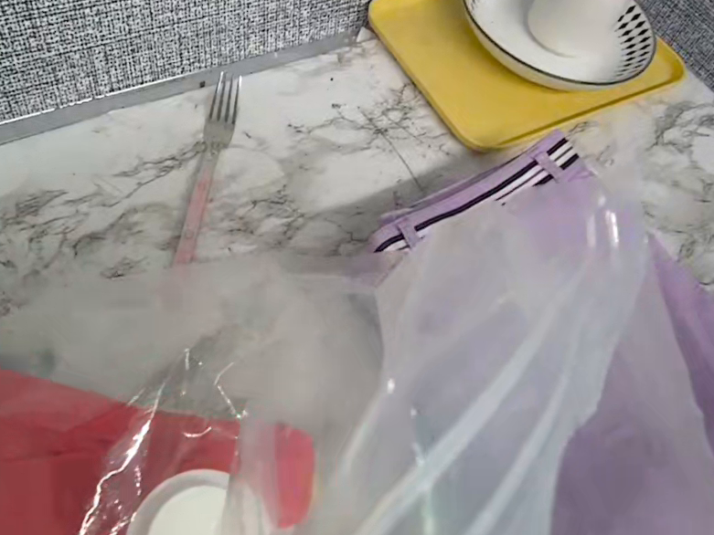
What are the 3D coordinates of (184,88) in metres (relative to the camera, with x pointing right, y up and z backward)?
(-0.158, 0.153, -0.537)

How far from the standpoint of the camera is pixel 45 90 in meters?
0.499

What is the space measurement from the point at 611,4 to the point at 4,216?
1.895 ft

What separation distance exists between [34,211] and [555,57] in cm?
52.2

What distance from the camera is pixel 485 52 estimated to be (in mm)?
645

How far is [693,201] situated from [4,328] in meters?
0.597

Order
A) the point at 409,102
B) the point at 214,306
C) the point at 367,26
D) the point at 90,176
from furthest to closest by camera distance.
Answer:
the point at 367,26 > the point at 409,102 > the point at 90,176 > the point at 214,306

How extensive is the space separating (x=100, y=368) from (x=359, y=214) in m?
0.236

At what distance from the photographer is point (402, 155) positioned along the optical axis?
55.8cm

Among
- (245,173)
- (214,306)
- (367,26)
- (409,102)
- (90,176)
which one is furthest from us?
(367,26)

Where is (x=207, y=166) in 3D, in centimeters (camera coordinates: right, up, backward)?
(-12.6, 7.9, -49.6)

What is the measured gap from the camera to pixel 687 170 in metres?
0.632

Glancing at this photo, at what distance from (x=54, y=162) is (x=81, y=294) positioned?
11.9cm

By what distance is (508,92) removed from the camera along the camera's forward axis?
62.1 cm

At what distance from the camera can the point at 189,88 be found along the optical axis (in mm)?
539

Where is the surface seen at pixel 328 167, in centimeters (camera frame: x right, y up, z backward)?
(-2.7, 8.1, -53.0)

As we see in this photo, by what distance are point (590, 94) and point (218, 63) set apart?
374 millimetres

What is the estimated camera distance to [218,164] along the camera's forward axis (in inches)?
19.79

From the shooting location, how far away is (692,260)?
57.0cm

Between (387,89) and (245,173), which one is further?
(387,89)

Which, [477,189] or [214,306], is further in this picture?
[477,189]

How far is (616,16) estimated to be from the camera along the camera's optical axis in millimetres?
636

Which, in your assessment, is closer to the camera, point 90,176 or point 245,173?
point 90,176
